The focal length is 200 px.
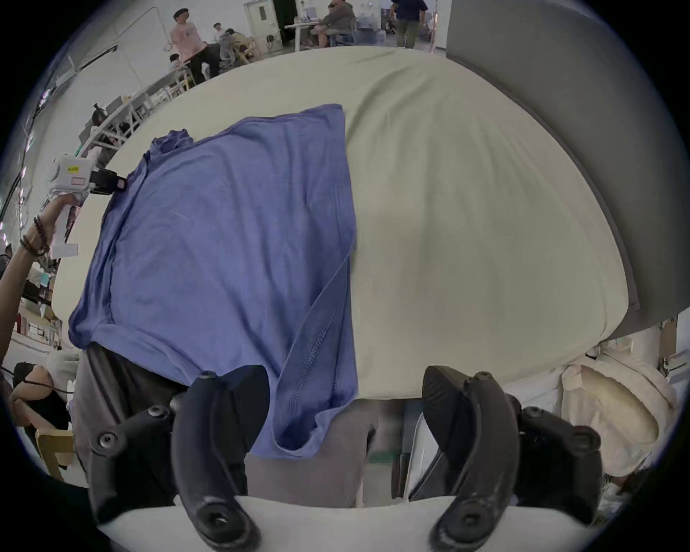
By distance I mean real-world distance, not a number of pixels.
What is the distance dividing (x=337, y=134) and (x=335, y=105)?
106mm

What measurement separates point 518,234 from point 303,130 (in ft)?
1.049

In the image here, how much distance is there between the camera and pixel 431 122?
24.9cm

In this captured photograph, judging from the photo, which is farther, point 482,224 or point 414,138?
point 414,138

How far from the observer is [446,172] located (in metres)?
0.205

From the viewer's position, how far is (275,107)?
0.976 feet

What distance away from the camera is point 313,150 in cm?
24.0

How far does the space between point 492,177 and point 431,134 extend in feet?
0.356

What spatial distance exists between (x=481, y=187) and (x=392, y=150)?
0.120 meters

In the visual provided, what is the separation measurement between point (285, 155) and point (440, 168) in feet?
0.656

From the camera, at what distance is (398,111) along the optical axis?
263mm

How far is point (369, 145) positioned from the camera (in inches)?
8.91

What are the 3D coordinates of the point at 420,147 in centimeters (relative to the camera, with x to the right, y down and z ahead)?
(9.9, -16.8, 22.3)

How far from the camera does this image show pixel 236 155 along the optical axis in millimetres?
232

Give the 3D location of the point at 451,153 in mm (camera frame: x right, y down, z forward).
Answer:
(144, -166, 219)

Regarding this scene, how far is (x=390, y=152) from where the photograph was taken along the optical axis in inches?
8.67

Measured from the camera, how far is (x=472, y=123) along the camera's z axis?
0.833 ft

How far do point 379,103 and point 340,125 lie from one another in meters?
0.115

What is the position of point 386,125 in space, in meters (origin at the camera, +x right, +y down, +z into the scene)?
(0.062, -0.222, 0.244)

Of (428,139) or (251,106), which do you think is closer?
(428,139)

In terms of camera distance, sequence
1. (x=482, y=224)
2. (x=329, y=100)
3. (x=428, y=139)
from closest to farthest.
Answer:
(x=482, y=224) → (x=428, y=139) → (x=329, y=100)

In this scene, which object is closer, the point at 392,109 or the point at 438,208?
the point at 438,208

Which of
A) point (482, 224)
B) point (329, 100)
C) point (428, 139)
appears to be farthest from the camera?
point (329, 100)
